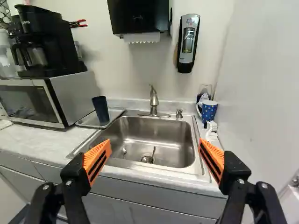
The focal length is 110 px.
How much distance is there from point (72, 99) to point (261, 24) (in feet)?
3.101

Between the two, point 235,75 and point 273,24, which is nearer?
point 273,24

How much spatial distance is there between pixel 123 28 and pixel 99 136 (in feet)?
1.935

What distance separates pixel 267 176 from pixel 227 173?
279mm

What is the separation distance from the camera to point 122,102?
980 millimetres

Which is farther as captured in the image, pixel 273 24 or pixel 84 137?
pixel 84 137

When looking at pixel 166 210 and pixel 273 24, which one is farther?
pixel 166 210

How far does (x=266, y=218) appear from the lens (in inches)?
3.08

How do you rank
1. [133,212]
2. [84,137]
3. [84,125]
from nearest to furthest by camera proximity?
[133,212]
[84,137]
[84,125]

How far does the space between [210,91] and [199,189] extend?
24.01 inches

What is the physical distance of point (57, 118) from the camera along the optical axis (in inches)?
25.26

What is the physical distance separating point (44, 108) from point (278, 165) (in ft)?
3.256

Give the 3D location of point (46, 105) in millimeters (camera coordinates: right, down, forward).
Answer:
(-599, -66, 613)

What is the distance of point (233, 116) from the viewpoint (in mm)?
485

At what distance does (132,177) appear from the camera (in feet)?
1.447

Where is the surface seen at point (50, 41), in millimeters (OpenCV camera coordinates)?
(-570, -419, 599)

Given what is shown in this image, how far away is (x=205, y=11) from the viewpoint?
623 mm

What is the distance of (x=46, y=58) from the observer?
653 mm

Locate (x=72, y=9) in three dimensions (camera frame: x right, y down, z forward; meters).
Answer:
(-0.563, -0.744, 0.744)

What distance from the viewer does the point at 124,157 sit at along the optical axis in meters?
0.786

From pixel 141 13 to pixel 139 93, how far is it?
52.2cm

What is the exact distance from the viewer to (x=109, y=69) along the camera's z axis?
2.936 ft

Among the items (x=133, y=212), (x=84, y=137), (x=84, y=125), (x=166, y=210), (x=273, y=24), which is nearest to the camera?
(x=273, y=24)
